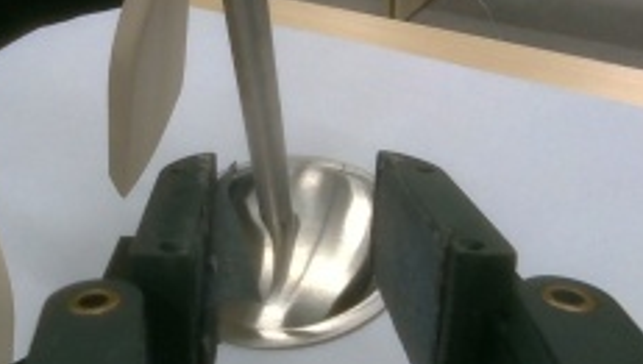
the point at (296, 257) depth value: 33.1 centimetres.
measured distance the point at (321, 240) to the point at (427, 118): 14.6 centimetres.
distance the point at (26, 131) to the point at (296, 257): 24.5 centimetres.
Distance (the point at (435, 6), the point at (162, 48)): 179.1 centimetres.
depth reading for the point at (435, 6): 194.6 centimetres.
